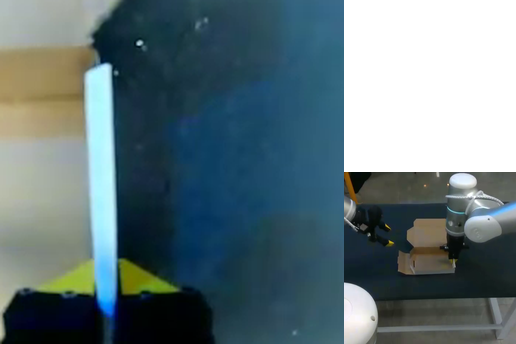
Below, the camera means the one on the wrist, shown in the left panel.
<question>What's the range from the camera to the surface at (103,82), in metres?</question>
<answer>Close to 0.070m.</answer>
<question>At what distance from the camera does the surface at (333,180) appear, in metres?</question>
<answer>About 0.121m.</answer>
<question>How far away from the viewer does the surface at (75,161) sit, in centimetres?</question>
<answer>9.9cm, roughly.</answer>
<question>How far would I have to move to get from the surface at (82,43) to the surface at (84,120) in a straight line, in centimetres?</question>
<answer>~2.6cm</answer>
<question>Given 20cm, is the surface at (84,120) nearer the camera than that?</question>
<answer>Yes</answer>
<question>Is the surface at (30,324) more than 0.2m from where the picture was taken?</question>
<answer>No</answer>
